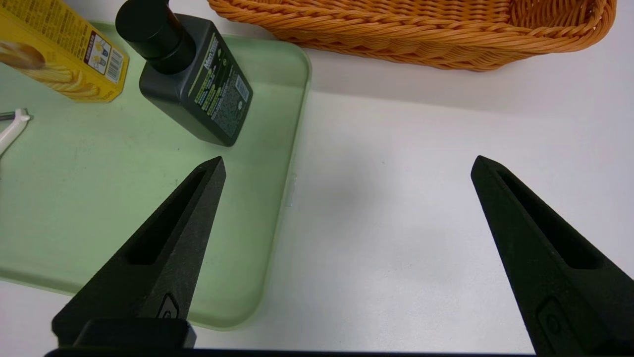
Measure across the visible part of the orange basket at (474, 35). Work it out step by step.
Physical size ≈ 25.5 cm
Opposite edges: (275, 35), (605, 35)
Apparent size = 605 − 275 = 330 px
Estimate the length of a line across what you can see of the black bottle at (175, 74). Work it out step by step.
Physical size ≈ 7.0 cm
Opposite edges: (143, 94), (226, 45)
Apparent size = √((226 − 143)² + (94 − 45)²) = 96 px
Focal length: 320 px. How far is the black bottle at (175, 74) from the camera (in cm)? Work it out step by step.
Depth = focal length × physical size ÷ apparent size = 320 × 7.0 ÷ 96 = 23.3 cm
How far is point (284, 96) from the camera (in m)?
0.315
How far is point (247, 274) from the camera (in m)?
0.278
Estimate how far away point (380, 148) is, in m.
0.298
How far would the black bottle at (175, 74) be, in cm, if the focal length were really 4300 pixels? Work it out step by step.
Depth = focal length × physical size ÷ apparent size = 4300 × 7.0 ÷ 96 = 313.5 cm
